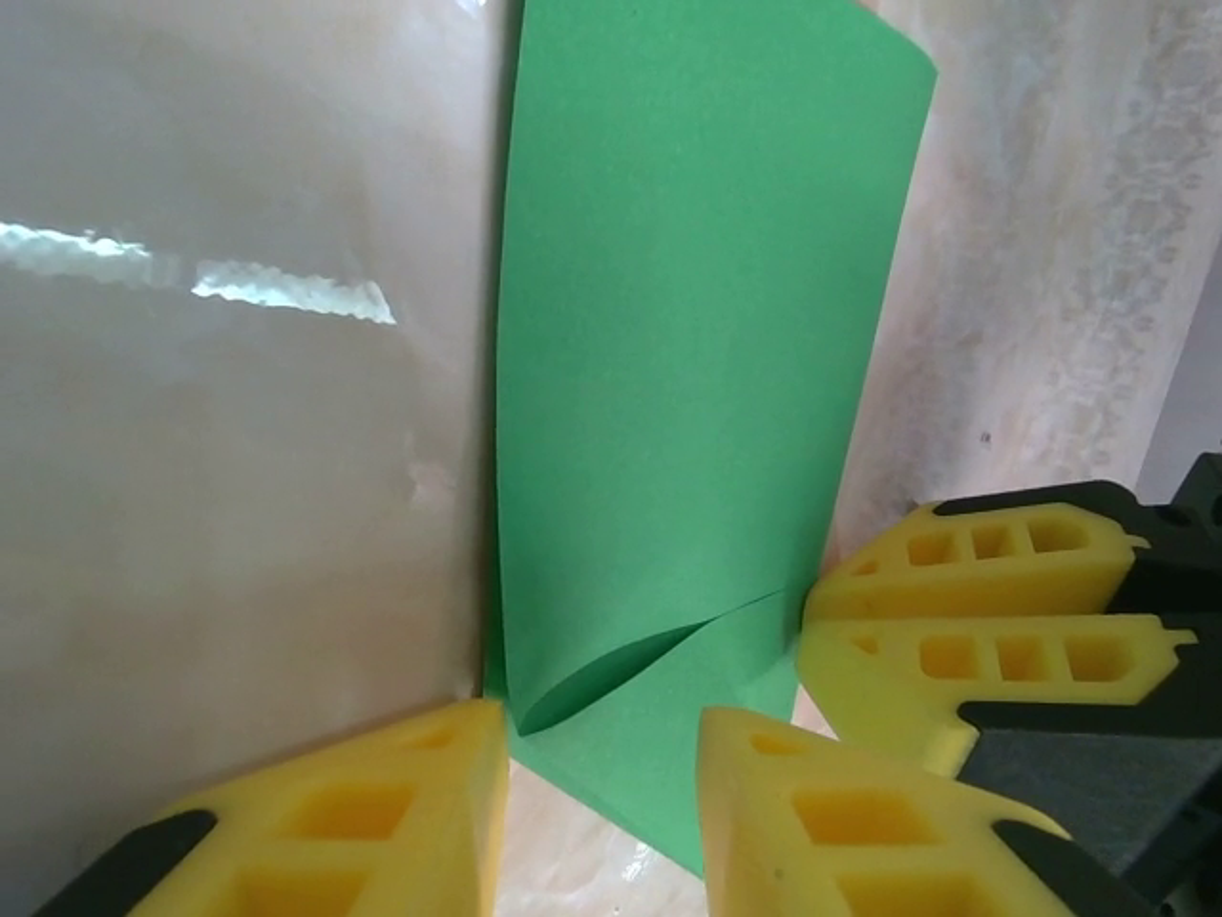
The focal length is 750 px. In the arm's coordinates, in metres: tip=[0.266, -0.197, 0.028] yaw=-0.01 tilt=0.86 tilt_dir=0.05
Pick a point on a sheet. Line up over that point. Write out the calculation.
Sheet: at (686, 383)
Going straight down, the gripper lands at: (524, 687)
Gap right in the picture ~ 0.033 m
Gap up in the picture ~ 0.035 m
Picture right, in the arm's axes = (cos(yaw), sin(yaw)) = (cos(-0.01), sin(-0.01)) = (1.000, -0.010)
Picture up, in the arm's axes = (-sin(yaw), cos(yaw)) = (0.010, 1.000)
Move = gap right * picture right + gap up * picture up = 0.033 * (1.000, -0.010) + 0.035 * (0.010, 1.000) = (0.033, 0.035) m
Goal = tip + move = (0.266, -0.197) + (0.033, 0.035) = (0.299, -0.162) m
Length of the move = sqrt(0.033**2 + 0.035**2) = 0.048 m
Lined up before the move (within 0.02 m)? 0.048 >= 0.02, so no
